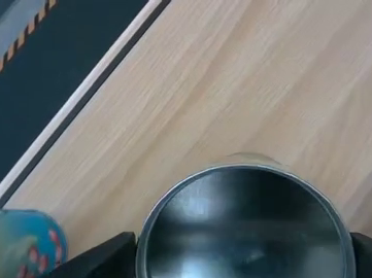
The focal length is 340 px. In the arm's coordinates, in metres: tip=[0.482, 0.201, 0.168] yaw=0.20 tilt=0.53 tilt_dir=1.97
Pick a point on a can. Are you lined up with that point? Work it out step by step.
Can: at (241, 261)
Going straight down, the gripper lands at: (242, 246)
Gap right in the image ≈ -0.001 m
Gap up in the image ≈ -0.005 m
Image right, in the arm's axes = (cos(yaw), sin(yaw)) = (cos(0.20), sin(0.20)) = (0.980, 0.199)
Image up, in the arm's axes = (-sin(yaw), cos(yaw)) = (-0.199, 0.980)
Move = gap right × image right + gap up × image up = -0.001 × (0.980, 0.199) + (-0.005) × (-0.199, 0.980) = (0.000, -0.005) m
Goal = tip + move = (0.482, 0.201) + (0.000, -0.005) = (0.482, 0.196) m
Distance to move = √(0.000² + (-0.005)²) = 0.005 m
Lined up (within 0.02 m)? 0.005 < 0.02, so yes
